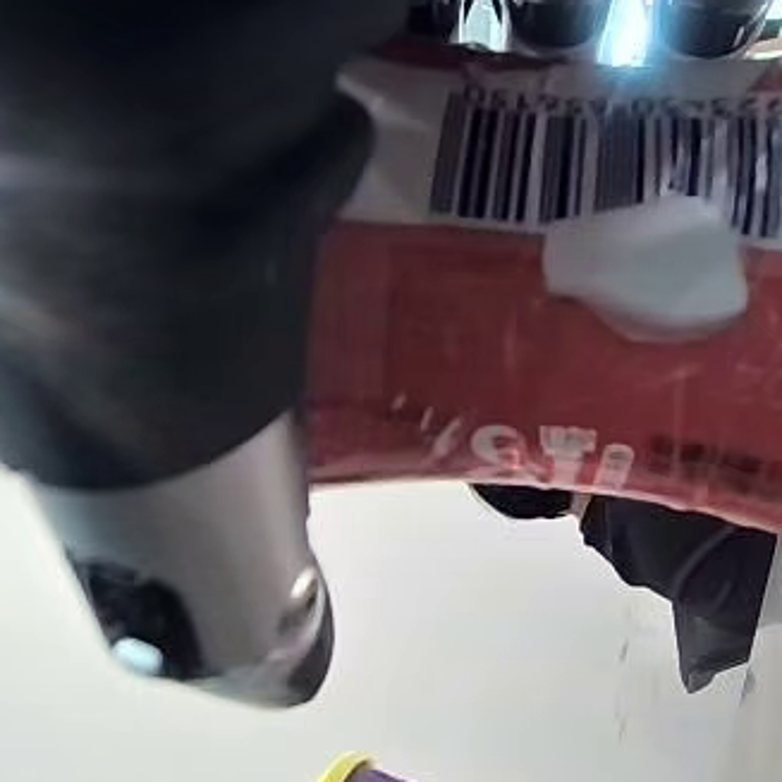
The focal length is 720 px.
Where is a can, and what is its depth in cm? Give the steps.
Pixel: (457, 369)
Endpoints: (607, 493), (653, 67)
Size in the image = √((653 - 607)² + (493 - 67)²) = 428 px
Physical size ≈ 5.9 cm
Distance = focal length × physical size / size in the image = 720 × 5.9 / 428 = 9.9 cm
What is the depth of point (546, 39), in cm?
11.1
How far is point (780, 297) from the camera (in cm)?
9.1
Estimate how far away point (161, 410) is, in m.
0.063
